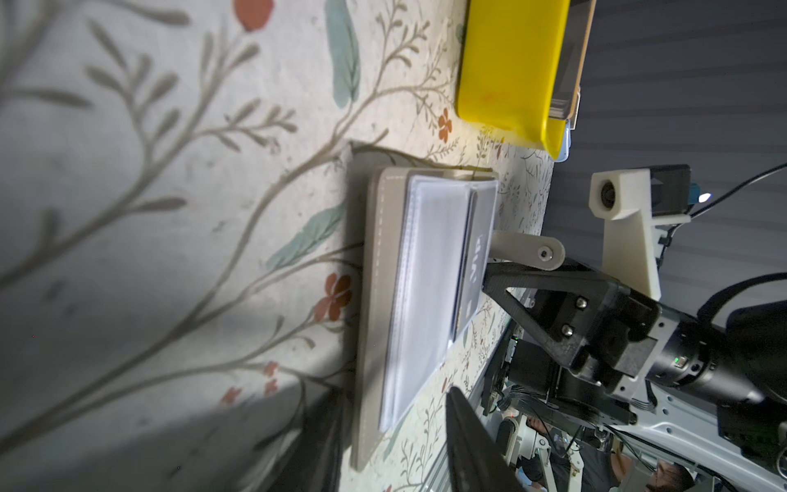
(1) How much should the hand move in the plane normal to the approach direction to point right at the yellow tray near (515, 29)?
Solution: You'd move 0.049 metres to the right and 0.110 metres up.
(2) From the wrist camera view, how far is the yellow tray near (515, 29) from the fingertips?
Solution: My estimate: 0.139 metres.
